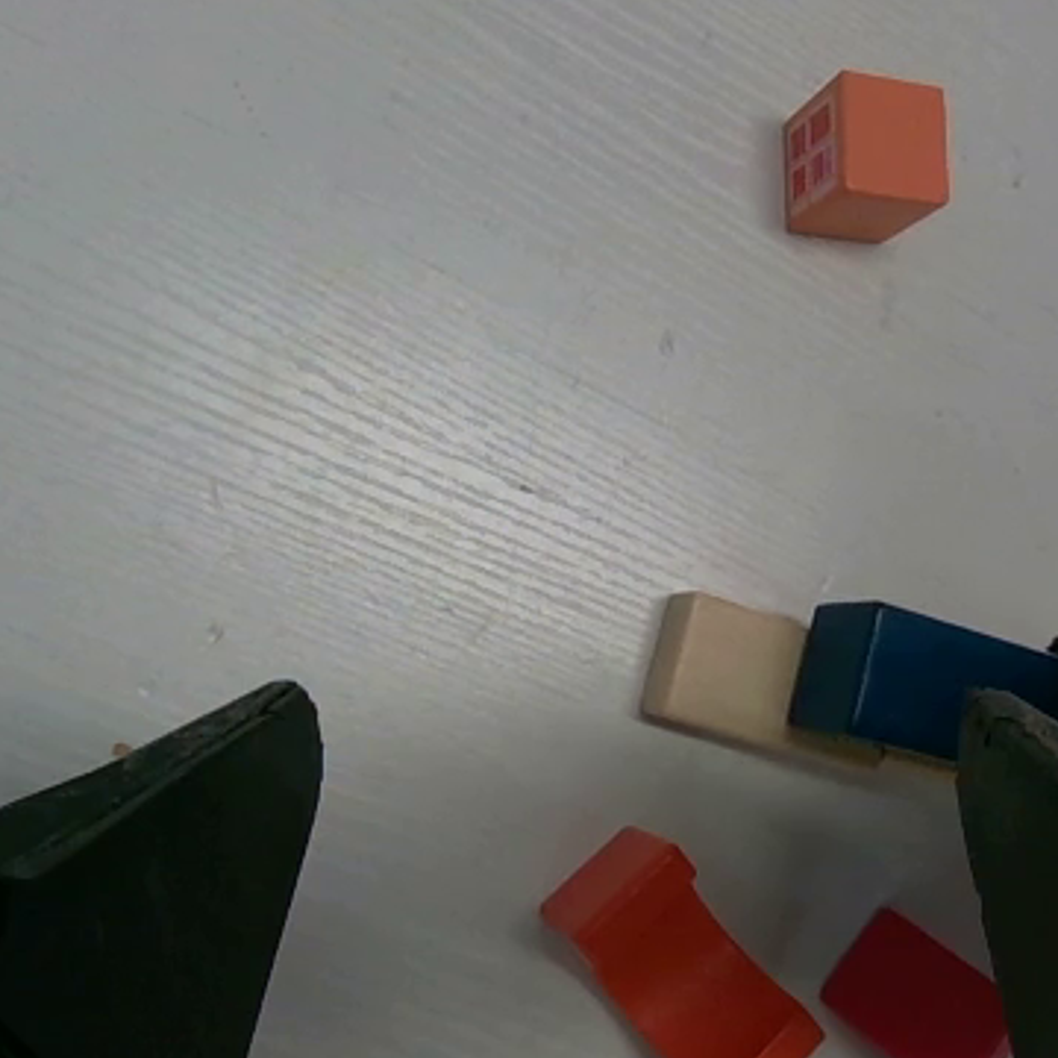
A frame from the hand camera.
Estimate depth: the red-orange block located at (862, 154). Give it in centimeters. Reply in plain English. Along the camera's viewing axis, the red-orange block located at (862, 154) is 27.3 cm out.
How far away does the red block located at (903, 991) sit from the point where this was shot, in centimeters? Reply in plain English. The depth of the red block located at (903, 991) is 28.6 cm.
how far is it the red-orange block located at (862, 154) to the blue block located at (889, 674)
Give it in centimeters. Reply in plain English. From the red-orange block located at (862, 154) to the blue block located at (889, 674) it is 12.4 cm.
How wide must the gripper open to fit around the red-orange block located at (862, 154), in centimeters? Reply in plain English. For the red-orange block located at (862, 154), the width is 4.0 cm.
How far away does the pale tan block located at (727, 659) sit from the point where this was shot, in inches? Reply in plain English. Along the camera's viewing axis, the pale tan block located at (727, 659) is 10.6 in out.
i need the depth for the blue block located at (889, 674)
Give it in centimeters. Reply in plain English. Seen from the camera, the blue block located at (889, 674) lies at a depth of 25.1 cm.
